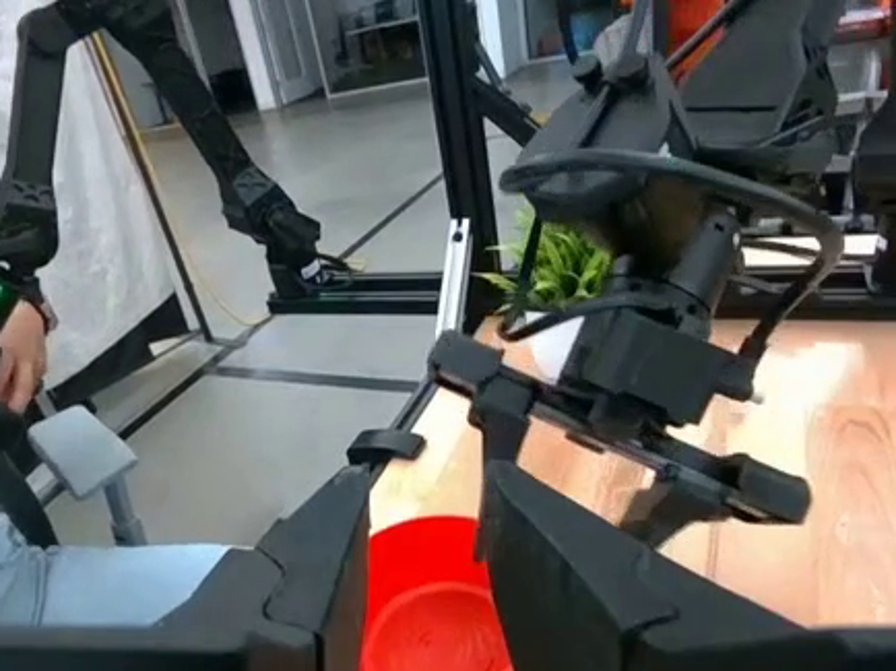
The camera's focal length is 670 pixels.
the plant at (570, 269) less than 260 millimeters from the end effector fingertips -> no
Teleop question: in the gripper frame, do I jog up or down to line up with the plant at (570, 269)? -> down
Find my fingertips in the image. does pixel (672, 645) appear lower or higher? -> lower
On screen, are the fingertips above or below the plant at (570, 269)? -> below
